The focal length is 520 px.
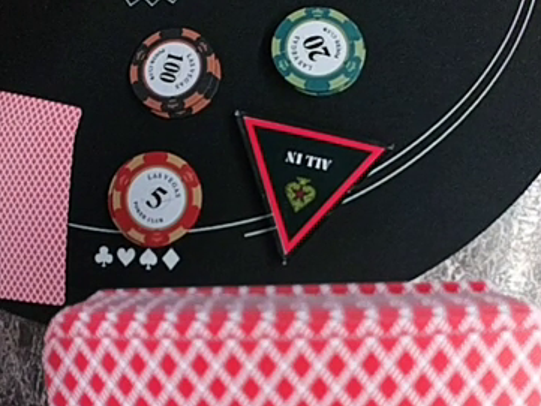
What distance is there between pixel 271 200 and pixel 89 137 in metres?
0.09

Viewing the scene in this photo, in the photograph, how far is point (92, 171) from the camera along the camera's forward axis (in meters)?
0.23

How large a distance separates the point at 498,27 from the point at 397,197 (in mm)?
99

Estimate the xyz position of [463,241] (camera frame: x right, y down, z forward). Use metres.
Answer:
(0.087, 0.016, 0.220)

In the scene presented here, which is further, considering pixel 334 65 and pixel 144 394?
pixel 334 65

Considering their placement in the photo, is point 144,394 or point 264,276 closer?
point 144,394

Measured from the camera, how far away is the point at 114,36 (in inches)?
9.24

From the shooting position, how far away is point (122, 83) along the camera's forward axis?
0.23m

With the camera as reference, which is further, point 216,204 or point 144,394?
point 216,204

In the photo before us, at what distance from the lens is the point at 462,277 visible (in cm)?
22.1

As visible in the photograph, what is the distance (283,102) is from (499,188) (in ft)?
0.35

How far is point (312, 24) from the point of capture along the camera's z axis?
0.22 m

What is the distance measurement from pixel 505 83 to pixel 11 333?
27.3cm

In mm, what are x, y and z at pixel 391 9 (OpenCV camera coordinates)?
(56, -92, 226)

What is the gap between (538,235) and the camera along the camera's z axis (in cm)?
22.0

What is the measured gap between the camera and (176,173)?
217 mm

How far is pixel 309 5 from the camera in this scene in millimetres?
229

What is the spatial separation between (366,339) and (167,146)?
19.0 centimetres

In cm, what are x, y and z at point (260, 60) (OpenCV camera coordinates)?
(-0.5, -6.5, 22.9)

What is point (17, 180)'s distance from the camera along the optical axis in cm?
23.4

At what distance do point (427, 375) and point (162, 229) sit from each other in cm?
17.5
